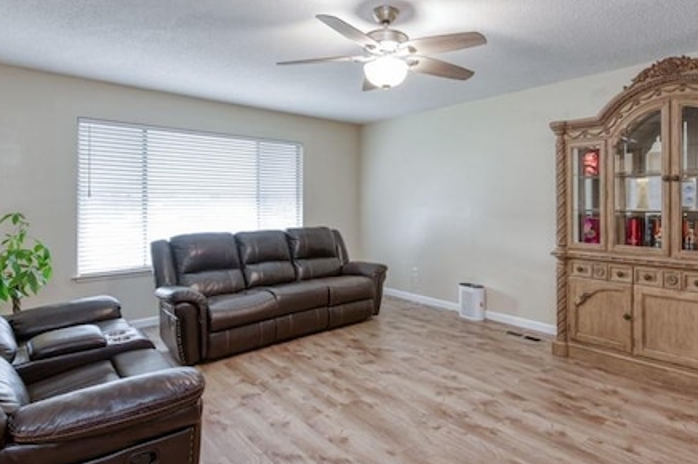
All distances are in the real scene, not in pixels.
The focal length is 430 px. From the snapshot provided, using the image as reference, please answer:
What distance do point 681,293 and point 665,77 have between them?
1.61m

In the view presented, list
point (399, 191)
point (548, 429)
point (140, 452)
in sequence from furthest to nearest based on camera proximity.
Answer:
point (399, 191) > point (548, 429) > point (140, 452)

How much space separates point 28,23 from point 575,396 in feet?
15.0

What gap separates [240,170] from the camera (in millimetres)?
5639

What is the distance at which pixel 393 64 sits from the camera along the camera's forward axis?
2502mm

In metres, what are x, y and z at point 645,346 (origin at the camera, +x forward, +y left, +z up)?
(3.19, -2.30, -0.88)

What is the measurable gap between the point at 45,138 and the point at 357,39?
3.50m

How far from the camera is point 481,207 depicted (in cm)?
499

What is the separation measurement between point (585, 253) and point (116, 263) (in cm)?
462

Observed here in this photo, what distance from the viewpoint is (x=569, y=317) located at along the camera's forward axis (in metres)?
3.67

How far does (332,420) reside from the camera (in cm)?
286

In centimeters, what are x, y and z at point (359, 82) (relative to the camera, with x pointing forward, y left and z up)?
(419, -12, 149)

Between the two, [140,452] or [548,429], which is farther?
[548,429]

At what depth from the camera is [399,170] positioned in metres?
6.09

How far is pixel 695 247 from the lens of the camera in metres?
2.98

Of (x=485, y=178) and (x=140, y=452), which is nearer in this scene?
(x=140, y=452)

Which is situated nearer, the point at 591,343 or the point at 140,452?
the point at 140,452

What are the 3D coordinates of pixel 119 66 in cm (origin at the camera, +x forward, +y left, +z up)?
(401, 203, 150)

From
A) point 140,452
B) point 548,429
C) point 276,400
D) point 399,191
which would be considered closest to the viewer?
point 140,452

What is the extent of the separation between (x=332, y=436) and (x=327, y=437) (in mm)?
30

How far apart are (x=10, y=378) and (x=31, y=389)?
1.31ft

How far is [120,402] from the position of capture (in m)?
1.81

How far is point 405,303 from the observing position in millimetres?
5849
